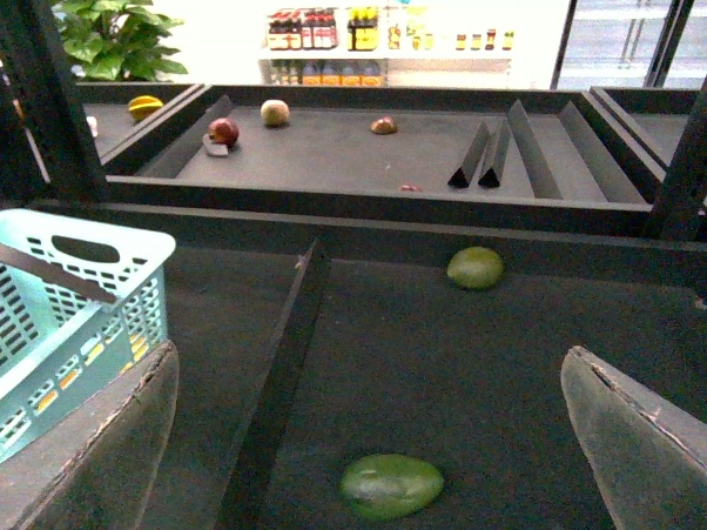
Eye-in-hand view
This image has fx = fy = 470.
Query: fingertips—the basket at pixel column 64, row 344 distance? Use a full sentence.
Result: Distance from the claw tips to the basket at pixel column 64, row 344 is estimated at 396 mm.
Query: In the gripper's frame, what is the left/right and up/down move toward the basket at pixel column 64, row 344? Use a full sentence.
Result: The gripper should go 244 mm to the left and 203 mm down.
